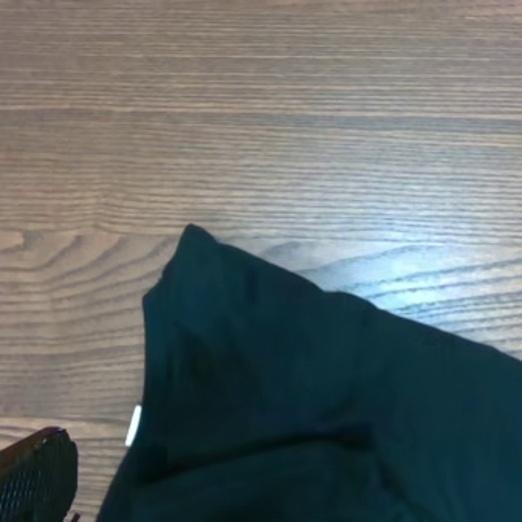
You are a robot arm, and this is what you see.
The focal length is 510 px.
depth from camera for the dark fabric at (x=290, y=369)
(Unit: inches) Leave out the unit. 13
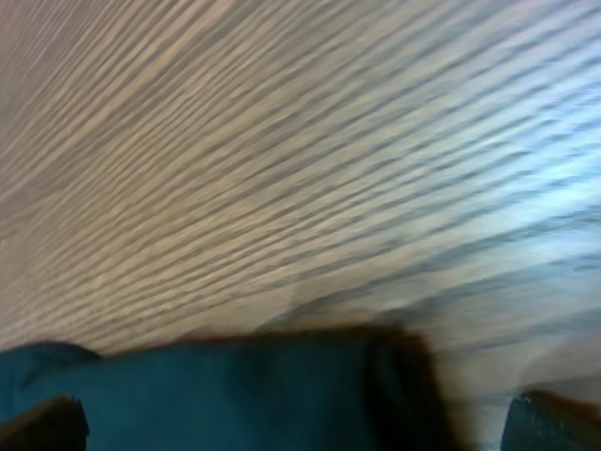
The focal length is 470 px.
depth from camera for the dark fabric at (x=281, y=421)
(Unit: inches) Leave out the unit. 5
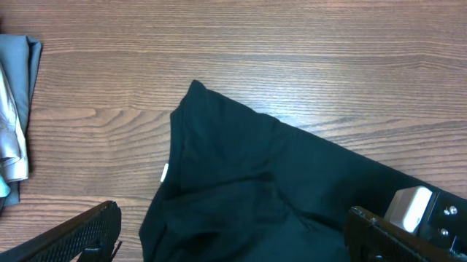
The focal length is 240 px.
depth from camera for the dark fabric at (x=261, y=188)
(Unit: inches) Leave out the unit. 13
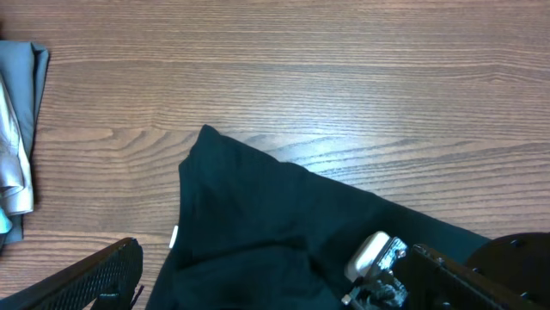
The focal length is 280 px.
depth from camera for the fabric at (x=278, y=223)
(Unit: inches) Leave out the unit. 12
